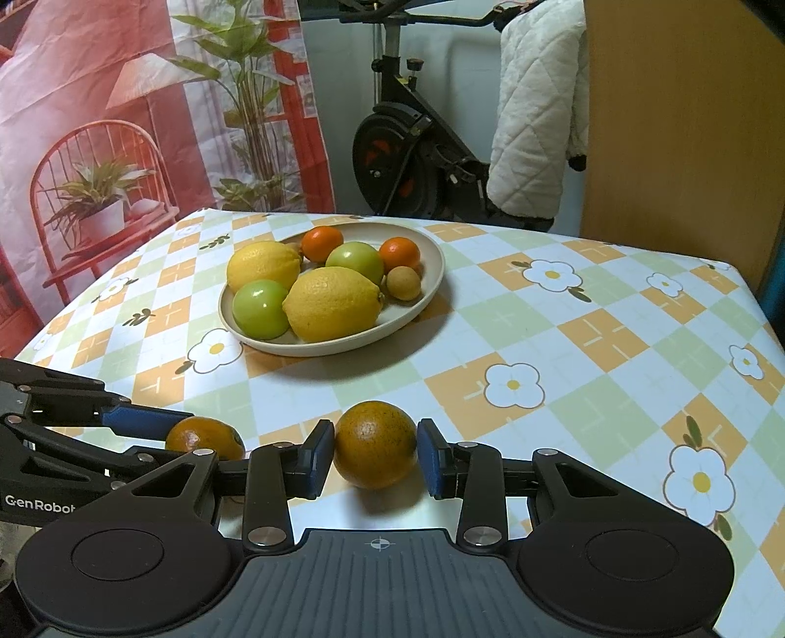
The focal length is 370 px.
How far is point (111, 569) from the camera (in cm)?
3.8
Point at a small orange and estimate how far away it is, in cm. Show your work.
Pixel: (320, 240)
Opposite edges: (306, 257), (335, 227)
Size in the image = sqrt((335 - 306)^2 + (257 - 227)^2) = 42 px
Real size ≈ 4.2 cm
Distance = focal length * real size / size in the image = 370 * 4.2 / 42 = 37.0 cm
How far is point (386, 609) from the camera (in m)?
0.040
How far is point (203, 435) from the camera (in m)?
0.167
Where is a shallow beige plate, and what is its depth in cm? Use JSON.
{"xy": [374, 233], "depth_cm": 36.7}
